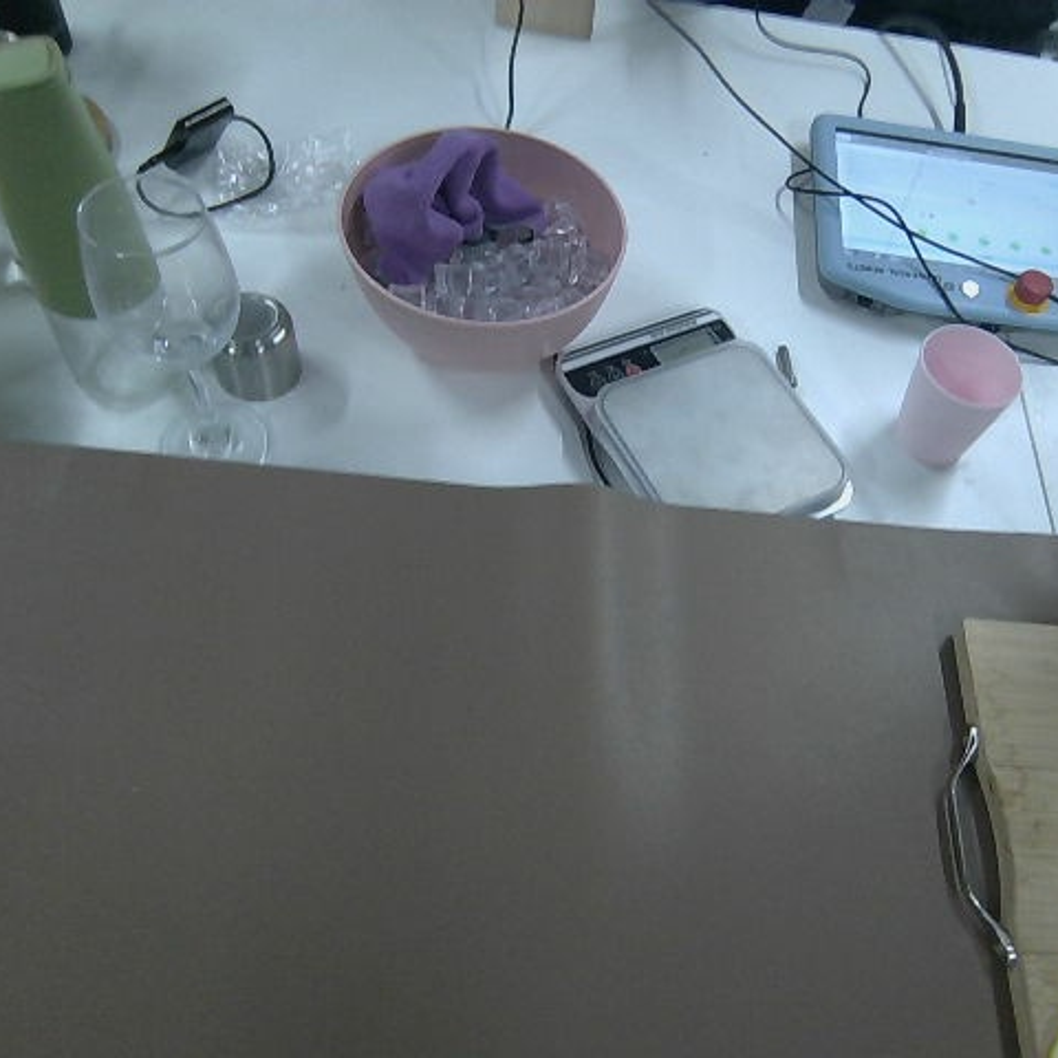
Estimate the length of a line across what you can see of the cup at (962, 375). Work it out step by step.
True size: about 9.9 cm
Edge pixels: (902, 440), (997, 339)
Size in the image = sqrt((997 - 902)^2 + (440 - 339)^2) = 139 px
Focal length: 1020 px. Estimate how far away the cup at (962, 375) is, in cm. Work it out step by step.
Distance = focal length * true size / size in the image = 1020 * 9.9 / 139 = 72.6 cm
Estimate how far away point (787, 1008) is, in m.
0.459
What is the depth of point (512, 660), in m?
0.528
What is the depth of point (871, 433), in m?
0.791
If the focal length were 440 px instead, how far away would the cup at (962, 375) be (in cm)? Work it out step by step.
Distance = focal length * true size / size in the image = 440 * 9.9 / 139 = 31.3 cm
